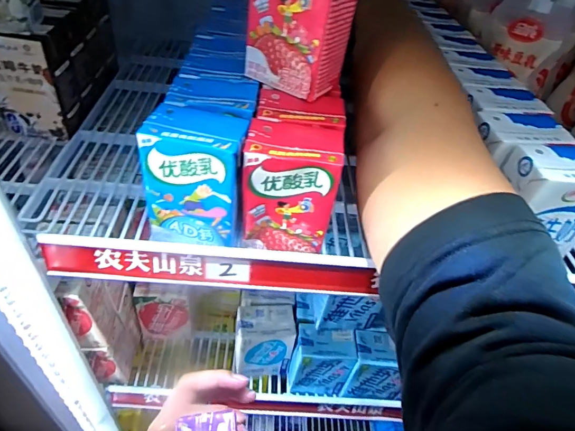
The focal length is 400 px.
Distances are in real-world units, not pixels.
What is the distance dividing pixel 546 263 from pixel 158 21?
2.164 ft

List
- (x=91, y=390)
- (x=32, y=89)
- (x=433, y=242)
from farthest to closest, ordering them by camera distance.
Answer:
(x=91, y=390) → (x=32, y=89) → (x=433, y=242)

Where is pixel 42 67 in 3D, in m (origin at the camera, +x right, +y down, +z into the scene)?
(-0.228, -0.137, 0.368)

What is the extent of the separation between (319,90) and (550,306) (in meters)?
0.202

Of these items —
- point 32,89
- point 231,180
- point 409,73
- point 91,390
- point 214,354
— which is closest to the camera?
point 231,180

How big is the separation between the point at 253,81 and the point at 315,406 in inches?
15.33

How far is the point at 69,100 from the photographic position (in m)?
0.397

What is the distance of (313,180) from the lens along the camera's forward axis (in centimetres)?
26.7

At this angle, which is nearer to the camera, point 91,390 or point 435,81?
point 435,81

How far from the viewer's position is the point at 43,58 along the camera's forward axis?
360 mm

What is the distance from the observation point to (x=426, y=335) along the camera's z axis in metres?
0.228

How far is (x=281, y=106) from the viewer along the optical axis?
295mm

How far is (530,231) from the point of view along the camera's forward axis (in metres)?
0.237

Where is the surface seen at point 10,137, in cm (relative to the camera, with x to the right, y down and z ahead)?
(-28.6, -8.1, 41.0)

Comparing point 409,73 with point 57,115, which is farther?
point 57,115

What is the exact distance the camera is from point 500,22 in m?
0.453

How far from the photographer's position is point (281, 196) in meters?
0.280

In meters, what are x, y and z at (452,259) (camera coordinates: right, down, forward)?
(0.094, 0.025, 0.232)

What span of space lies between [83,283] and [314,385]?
29.4 centimetres

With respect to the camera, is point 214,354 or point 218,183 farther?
point 214,354

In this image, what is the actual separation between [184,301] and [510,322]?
0.365 m

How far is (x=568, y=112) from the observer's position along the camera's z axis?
494 mm

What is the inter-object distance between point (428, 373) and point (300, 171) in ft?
0.461
